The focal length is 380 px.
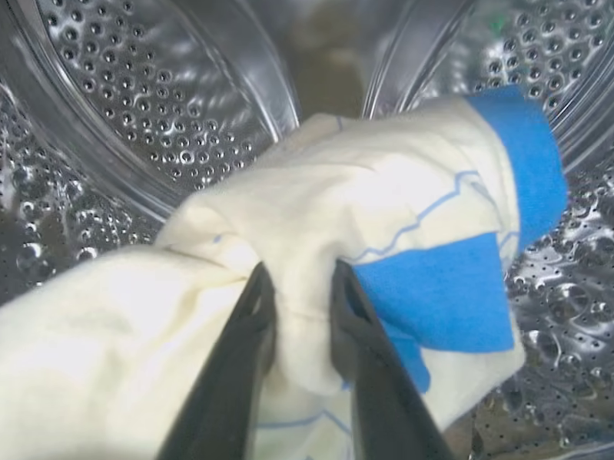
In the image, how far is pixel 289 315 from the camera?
0.087 meters

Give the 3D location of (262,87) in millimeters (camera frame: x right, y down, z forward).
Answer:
(-35, -113, 297)

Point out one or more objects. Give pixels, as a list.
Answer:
- clothes [350,188]
- steel perforated drum [141,96]

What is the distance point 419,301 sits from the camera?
95mm

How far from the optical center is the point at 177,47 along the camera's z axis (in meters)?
0.282

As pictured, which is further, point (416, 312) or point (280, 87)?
point (280, 87)

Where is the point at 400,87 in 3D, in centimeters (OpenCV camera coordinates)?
(7.6, -11.3, 29.8)

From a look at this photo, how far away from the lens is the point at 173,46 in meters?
0.281

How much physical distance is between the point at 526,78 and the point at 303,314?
1.012 feet

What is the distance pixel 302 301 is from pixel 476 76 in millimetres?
288

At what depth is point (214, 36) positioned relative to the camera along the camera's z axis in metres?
0.279

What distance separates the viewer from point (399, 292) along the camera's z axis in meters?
0.095

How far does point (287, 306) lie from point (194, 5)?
26.5 centimetres

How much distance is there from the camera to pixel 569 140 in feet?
1.006

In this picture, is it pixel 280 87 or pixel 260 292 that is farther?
pixel 280 87

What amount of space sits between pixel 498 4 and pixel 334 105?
140 mm

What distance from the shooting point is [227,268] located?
0.311 ft
